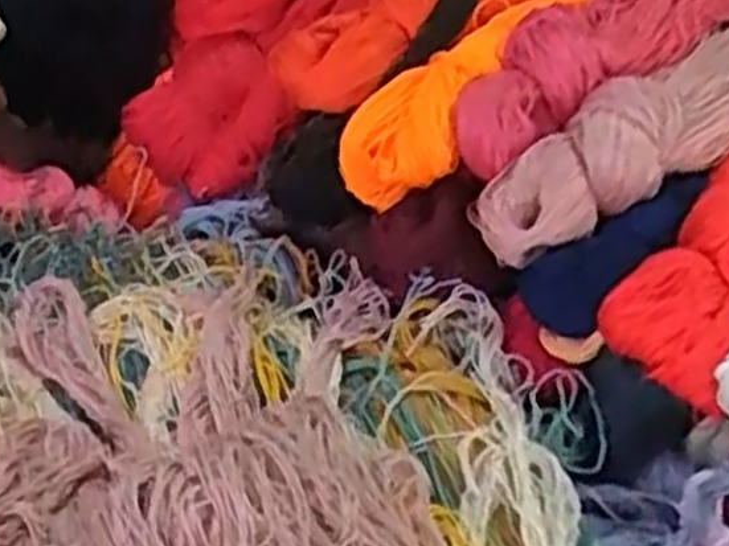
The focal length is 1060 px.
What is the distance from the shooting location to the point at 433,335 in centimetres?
64.6

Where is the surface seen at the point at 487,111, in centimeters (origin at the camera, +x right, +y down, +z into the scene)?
(7.1, -9.5, 64.1)

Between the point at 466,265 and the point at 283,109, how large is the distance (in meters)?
0.190

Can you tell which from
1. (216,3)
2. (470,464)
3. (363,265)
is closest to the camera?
(470,464)

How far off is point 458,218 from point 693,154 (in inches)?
5.28

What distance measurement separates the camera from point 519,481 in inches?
23.04

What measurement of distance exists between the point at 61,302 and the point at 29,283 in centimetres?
3.3

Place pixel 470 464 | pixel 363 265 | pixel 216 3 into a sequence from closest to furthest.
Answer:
1. pixel 470 464
2. pixel 363 265
3. pixel 216 3

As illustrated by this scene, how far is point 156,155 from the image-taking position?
0.803 meters

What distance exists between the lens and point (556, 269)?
0.618m

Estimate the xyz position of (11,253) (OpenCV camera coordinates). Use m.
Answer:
(-0.260, -0.014, 0.755)

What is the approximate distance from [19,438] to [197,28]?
0.343 m

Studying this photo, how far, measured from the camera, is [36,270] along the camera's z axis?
0.749 metres

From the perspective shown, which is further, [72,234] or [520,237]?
[72,234]

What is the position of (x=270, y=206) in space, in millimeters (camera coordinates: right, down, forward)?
(-66, -46, 746)

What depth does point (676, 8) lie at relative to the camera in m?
0.701

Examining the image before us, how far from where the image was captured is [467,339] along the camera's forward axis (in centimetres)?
65.1

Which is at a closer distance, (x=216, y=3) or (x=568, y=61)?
(x=568, y=61)

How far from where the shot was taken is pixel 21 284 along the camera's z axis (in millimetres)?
738

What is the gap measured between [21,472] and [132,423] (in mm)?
76

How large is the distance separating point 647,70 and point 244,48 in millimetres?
279

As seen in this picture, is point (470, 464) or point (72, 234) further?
point (72, 234)

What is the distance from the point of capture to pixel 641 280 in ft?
1.942
